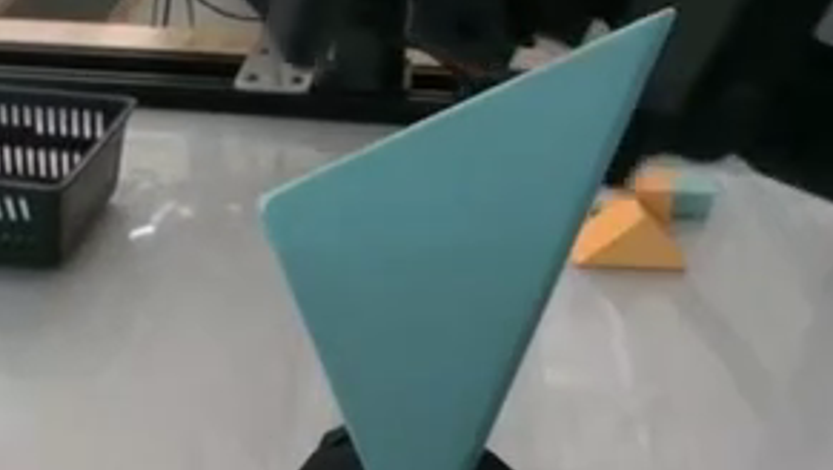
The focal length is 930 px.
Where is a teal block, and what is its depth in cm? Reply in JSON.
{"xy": [419, 233], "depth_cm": 9.1}
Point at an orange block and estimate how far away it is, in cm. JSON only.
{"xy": [622, 242], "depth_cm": 46.4}
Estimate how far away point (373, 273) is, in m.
0.092
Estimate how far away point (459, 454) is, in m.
0.090
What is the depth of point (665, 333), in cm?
42.3
